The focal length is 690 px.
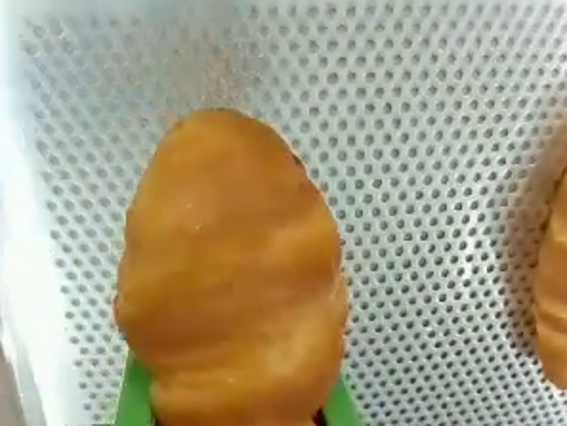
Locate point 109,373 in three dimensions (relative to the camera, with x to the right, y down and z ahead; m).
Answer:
(-0.086, 0.080, 0.331)

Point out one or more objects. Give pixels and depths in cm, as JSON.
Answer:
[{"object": "croissant", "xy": [233, 295], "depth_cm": 11.1}, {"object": "tray", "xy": [384, 86], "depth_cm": 29.2}]

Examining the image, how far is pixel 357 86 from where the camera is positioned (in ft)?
0.95

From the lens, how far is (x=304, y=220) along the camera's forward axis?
115mm

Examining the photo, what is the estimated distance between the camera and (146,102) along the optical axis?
0.28 meters

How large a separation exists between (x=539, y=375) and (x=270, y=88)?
228 mm

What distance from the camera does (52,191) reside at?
29.0 cm

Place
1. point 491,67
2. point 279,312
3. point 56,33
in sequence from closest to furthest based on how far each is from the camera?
point 279,312 < point 56,33 < point 491,67

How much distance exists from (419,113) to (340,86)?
0.124 feet

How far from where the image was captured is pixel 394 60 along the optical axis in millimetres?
289

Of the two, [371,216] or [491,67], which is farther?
[371,216]

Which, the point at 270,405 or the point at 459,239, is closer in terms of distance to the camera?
the point at 270,405

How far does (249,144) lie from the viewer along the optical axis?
11.4cm

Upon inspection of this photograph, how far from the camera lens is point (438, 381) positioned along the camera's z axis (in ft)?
1.19

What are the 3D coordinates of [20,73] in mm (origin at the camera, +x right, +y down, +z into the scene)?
(-108, -58, 268)

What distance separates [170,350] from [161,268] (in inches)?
0.56

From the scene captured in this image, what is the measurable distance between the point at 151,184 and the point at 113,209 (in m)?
0.19

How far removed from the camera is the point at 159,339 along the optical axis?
0.373 ft
